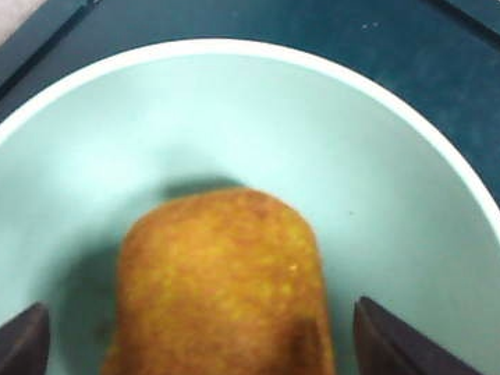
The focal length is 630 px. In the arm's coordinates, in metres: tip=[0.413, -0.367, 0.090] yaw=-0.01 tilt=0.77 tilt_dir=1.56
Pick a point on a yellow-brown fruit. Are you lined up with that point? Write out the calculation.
Yellow-brown fruit: pixel (216, 339)
Going straight down, the gripper lands at: (209, 327)
Gap right in the image: about 0.002 m
Gap up in the image: about -0.002 m
Image right, in the arm's axes = (cos(yaw), sin(yaw)) = (cos(-0.01), sin(-0.01)) = (1.000, -0.010)
Image up, in the arm's axes = (-sin(yaw), cos(yaw)) = (0.010, 1.000)
Move = gap right * image right + gap up * image up = 0.002 * (1.000, -0.010) + (-0.002) * (0.010, 1.000) = (0.002, -0.002) m
Goal = tip + move = (0.413, -0.367) + (0.002, -0.002) = (0.415, -0.369) m
Length of the move = sqrt(0.002^2 + (-0.002)^2) = 0.003 m
Lined up (within 0.02 m)? 0.003 < 0.02, so yes
